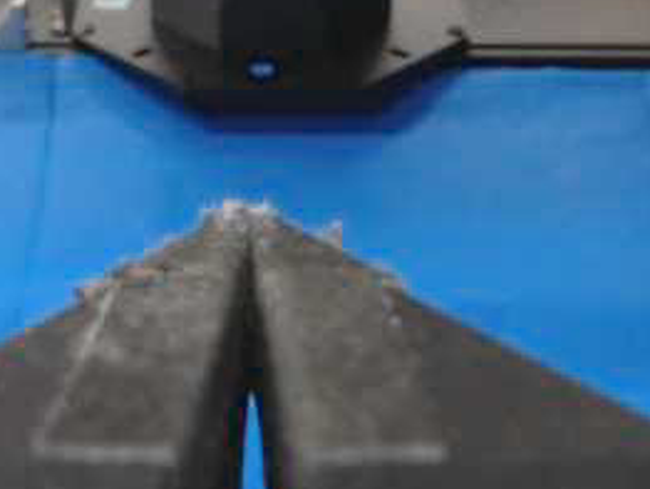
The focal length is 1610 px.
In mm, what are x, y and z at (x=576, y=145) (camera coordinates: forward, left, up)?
(736, -114, 45)

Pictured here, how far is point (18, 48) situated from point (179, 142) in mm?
119

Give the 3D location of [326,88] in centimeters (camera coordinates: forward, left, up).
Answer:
(74.6, -0.1, 7.2)

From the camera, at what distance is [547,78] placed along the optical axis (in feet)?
2.599

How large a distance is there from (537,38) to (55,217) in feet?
0.958

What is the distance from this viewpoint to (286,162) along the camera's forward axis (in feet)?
2.348

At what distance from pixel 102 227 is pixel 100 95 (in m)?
0.114

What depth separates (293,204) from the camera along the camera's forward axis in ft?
2.259

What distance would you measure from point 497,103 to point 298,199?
0.130 metres

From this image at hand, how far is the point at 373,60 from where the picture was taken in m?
0.767

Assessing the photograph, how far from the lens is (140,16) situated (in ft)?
2.627

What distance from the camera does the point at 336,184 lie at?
0.703 metres

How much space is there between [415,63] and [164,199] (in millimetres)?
154

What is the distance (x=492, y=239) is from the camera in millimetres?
671

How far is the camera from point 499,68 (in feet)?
2.633

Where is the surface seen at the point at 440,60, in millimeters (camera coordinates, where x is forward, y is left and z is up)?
(786, -56, 89)

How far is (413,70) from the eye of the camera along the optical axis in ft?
2.527

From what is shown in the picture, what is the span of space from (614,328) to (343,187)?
0.142 m
